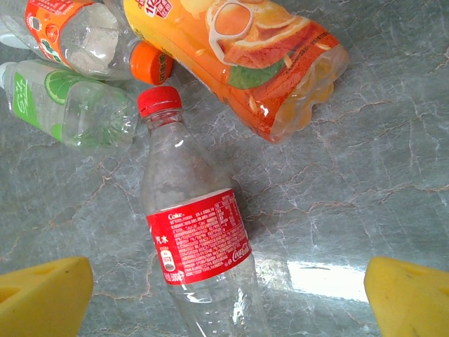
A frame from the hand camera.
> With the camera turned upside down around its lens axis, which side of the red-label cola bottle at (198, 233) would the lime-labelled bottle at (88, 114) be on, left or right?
right
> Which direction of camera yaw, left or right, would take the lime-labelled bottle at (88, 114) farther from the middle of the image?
right
